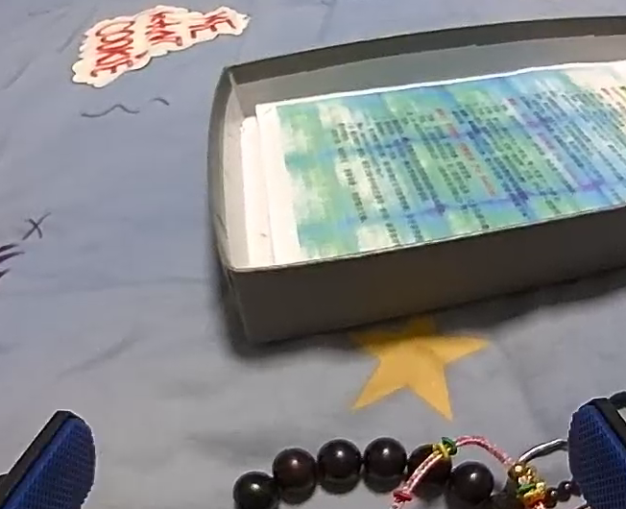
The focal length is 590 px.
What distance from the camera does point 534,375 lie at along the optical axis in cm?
20.2

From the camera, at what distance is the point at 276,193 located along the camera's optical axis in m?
0.29

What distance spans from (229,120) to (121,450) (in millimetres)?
195

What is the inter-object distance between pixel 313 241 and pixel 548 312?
103mm

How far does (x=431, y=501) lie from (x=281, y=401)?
62 millimetres

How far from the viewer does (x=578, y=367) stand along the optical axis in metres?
0.20

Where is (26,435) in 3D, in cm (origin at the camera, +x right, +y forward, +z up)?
(-10.5, 19.1, -6.6)

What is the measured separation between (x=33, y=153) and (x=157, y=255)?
0.15 m

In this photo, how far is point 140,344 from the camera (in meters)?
0.22

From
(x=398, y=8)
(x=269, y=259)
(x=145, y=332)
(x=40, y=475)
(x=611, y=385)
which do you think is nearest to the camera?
(x=40, y=475)

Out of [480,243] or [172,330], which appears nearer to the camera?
[480,243]

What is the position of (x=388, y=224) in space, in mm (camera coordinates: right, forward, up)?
(33, 260, 13)

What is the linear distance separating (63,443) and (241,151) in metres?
0.25

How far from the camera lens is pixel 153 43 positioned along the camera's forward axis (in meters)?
0.45

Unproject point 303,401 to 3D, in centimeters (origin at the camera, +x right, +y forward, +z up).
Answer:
(-0.3, 20.2, -5.1)

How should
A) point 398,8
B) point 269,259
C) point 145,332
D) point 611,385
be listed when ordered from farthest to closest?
point 398,8 → point 269,259 → point 145,332 → point 611,385

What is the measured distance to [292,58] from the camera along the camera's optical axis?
339 mm

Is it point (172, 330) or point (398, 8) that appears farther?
point (398, 8)

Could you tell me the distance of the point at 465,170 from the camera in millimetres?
285

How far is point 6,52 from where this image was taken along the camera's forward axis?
48.3cm

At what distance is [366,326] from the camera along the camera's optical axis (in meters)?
0.22

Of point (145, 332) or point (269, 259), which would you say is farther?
point (269, 259)

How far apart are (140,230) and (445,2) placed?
0.34 meters
